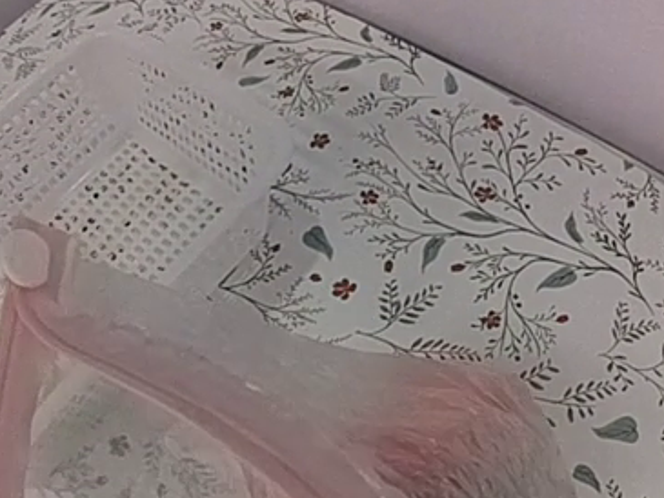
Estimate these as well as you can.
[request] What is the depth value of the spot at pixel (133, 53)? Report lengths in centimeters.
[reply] 48 centimeters.
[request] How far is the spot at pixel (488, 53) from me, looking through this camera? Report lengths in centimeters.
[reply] 52 centimeters.
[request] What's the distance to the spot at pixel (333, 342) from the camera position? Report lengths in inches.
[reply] 17 inches.
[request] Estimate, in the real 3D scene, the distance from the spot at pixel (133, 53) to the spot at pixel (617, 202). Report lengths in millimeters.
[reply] 407 millimeters.
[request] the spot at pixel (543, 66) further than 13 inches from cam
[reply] Yes.
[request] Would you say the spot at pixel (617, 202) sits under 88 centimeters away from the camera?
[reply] Yes.
